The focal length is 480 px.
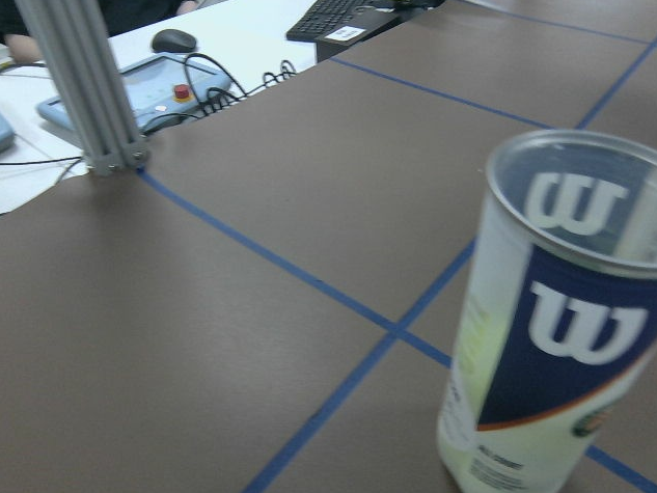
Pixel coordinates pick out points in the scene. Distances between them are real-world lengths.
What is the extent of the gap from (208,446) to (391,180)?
0.337 m

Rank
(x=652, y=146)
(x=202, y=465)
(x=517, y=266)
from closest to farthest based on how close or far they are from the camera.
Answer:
(x=517, y=266) → (x=202, y=465) → (x=652, y=146)

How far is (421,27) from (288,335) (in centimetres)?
72.6

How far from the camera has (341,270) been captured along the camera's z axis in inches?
17.20

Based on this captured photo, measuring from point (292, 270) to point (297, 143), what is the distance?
0.719 ft

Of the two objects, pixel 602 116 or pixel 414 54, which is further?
pixel 414 54

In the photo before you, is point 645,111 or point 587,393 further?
point 645,111

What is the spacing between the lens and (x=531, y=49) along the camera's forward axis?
0.810 m

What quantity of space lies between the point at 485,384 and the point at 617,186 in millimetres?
101

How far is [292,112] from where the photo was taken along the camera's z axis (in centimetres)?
65.8

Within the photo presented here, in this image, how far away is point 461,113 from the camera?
649 mm

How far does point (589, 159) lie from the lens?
191mm

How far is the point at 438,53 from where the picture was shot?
2.623 ft

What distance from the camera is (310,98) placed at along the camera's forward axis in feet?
2.268

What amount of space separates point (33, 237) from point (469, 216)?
0.437 m

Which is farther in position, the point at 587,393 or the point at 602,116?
the point at 602,116

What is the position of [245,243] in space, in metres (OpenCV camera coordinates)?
(-0.080, -0.003, 0.465)

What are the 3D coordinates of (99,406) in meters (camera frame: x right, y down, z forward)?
(-0.163, 0.114, 0.343)

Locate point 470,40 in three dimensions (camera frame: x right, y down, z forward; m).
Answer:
(0.248, -0.359, 0.841)

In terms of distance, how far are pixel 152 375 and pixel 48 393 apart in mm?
74

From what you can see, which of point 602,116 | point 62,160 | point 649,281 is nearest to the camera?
point 649,281

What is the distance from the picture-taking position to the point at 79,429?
331mm

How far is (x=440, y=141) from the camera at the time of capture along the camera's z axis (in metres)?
0.596
